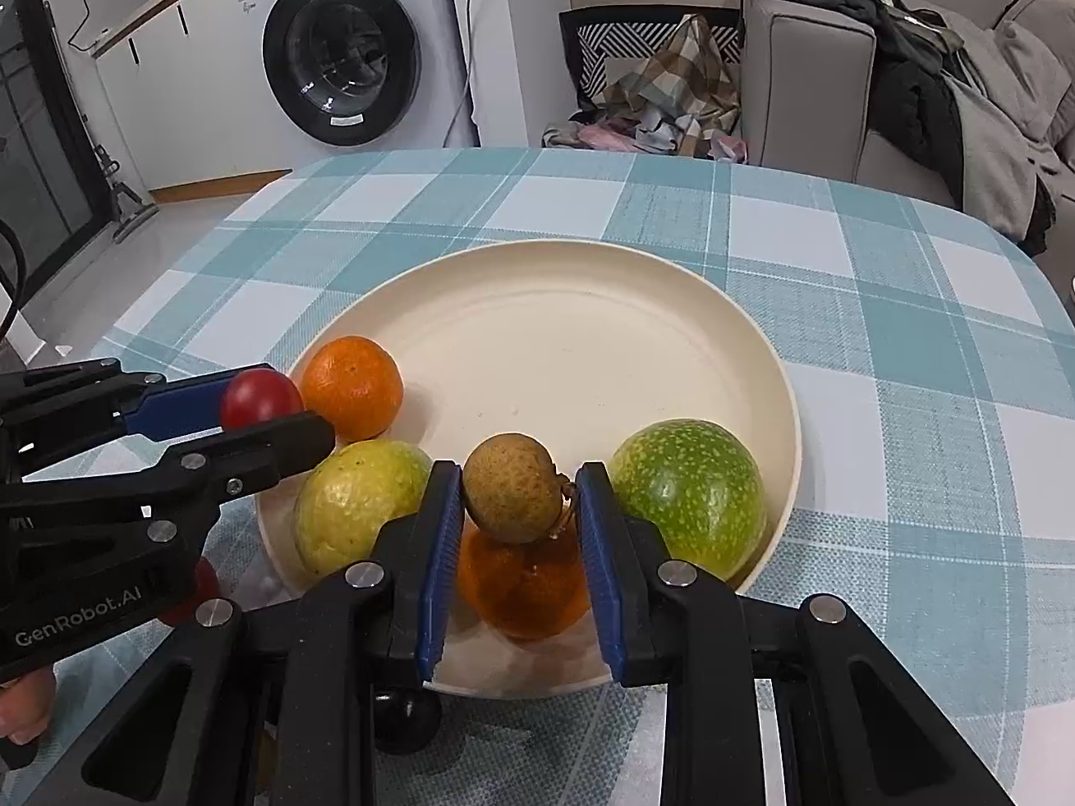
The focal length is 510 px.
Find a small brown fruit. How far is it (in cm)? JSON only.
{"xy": [509, 476], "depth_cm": 10.8}
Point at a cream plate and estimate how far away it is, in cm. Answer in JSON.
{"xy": [573, 346], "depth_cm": 21.7}
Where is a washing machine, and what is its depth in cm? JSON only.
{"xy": [350, 20], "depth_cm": 113.2}
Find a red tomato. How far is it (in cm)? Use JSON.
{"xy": [258, 395], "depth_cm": 14.7}
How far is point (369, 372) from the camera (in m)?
0.183
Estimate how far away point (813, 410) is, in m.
0.180
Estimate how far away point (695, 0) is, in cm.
112.9
